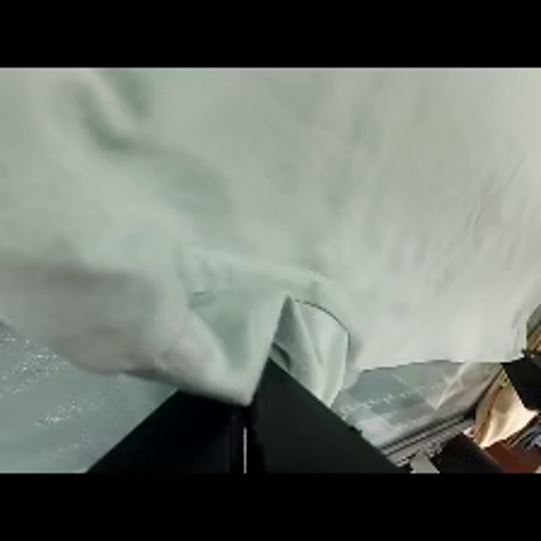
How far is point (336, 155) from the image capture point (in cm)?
20.8

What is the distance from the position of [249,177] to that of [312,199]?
3.8cm

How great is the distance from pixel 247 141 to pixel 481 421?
2.136 ft

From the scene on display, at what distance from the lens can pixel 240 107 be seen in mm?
164

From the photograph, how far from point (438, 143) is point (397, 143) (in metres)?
0.03

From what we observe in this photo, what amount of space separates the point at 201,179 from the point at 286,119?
0.03 m

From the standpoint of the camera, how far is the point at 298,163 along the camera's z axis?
196 millimetres

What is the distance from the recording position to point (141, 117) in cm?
14.3

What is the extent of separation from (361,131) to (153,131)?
0.09 meters

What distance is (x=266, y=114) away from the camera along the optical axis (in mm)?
172

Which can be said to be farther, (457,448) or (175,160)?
(457,448)

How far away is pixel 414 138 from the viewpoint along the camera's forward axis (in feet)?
0.77

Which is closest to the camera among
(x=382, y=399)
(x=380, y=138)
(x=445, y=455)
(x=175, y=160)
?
(x=175, y=160)

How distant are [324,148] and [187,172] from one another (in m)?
0.06

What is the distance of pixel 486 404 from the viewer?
2.344 ft

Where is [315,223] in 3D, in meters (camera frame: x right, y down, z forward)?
(0.024, -0.022, 0.223)

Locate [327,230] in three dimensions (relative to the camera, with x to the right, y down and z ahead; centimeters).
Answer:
(3.0, -2.0, 23.2)

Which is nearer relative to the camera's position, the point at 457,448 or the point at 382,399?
the point at 382,399

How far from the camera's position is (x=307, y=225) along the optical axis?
221 millimetres

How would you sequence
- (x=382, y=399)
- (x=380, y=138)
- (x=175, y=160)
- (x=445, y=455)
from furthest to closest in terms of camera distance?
1. (x=445, y=455)
2. (x=382, y=399)
3. (x=380, y=138)
4. (x=175, y=160)

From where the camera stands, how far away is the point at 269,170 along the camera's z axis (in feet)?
0.62

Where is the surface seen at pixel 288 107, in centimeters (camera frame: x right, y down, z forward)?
(1.1, -5.2, 17.6)

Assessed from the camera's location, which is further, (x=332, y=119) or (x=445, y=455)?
(x=445, y=455)
